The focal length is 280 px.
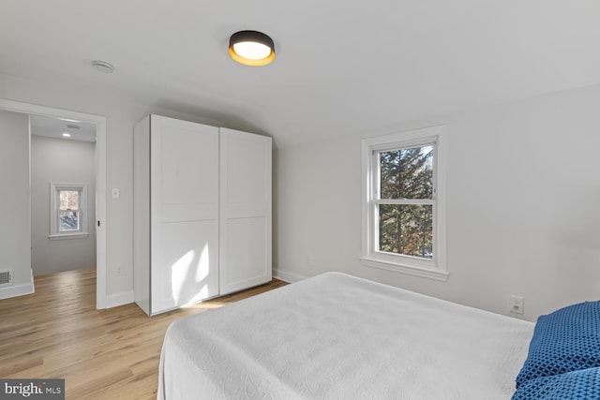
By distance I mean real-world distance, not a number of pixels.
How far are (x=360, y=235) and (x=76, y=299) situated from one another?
3.49 m

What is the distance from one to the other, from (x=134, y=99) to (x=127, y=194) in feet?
3.57

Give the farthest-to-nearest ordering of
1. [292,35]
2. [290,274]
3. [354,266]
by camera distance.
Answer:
[290,274]
[354,266]
[292,35]

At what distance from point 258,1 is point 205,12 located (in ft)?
1.16

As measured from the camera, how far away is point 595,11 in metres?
1.52

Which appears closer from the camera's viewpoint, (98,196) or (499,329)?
(499,329)

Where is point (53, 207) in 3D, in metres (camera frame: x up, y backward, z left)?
(-0.14, -5.05, 4.50)

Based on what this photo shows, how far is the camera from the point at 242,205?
3.59 meters

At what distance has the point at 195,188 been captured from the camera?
3168mm

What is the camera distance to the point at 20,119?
351 cm

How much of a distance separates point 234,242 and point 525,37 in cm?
329

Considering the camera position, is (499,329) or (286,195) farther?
(286,195)

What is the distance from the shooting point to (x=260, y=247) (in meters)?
3.82

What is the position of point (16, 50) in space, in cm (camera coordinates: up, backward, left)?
(116, -214, 220)

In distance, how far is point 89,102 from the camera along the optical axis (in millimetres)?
2945

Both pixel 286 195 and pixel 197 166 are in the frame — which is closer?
pixel 197 166

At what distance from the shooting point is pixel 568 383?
607 mm

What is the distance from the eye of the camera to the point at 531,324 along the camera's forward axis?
4.29ft

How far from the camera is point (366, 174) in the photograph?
3133 millimetres

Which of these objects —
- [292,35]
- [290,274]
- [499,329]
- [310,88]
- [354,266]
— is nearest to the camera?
[499,329]

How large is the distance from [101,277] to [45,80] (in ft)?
6.76

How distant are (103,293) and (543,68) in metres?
4.44

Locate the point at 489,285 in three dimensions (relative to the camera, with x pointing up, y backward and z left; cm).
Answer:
(-72, -233, -160)
